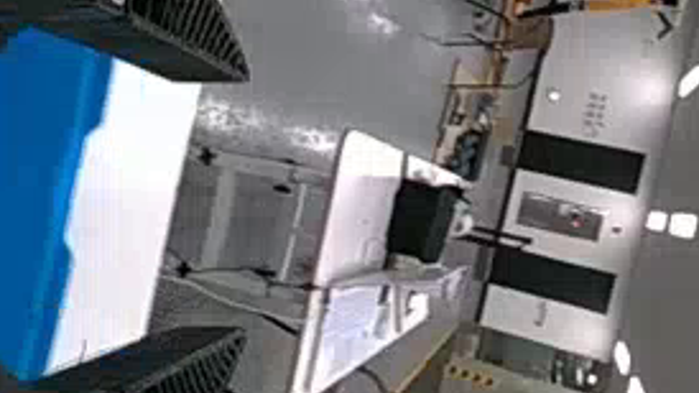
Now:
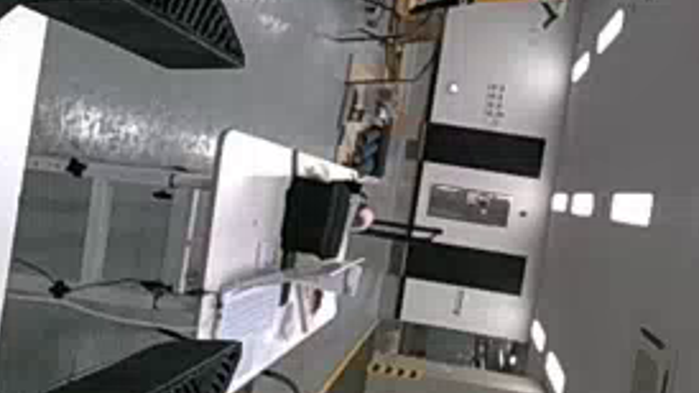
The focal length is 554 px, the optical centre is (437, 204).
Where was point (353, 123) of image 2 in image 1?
[453, 127]
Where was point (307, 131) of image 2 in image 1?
[408, 132]
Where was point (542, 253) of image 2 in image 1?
[632, 273]
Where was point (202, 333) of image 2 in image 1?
[309, 325]
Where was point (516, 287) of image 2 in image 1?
[602, 305]
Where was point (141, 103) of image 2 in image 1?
[264, 98]
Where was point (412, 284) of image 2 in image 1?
[495, 291]
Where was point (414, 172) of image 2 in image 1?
[506, 178]
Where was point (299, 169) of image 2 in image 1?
[408, 172]
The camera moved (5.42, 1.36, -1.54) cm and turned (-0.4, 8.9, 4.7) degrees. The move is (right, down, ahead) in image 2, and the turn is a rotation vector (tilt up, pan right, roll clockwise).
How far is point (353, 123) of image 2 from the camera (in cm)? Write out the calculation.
In image 1: (453, 127)
Lens distortion: small
With the camera's turn undone = (453, 127) rotated by (0.4, -8.9, -4.7) degrees = (360, 125)
Disparity in x = 360 - 353 = 7 px, too small to triangulate
Depth by eye ≈ 479.1 cm
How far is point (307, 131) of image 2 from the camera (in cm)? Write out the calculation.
In image 1: (408, 132)
Lens distortion: small
With the camera's turn undone = (408, 132) rotated by (0.4, -8.9, -4.7) degrees = (314, 133)
Disparity in x = 314 - 307 = 7 px, too small to triangulate
Depth by eye ≈ 378.8 cm
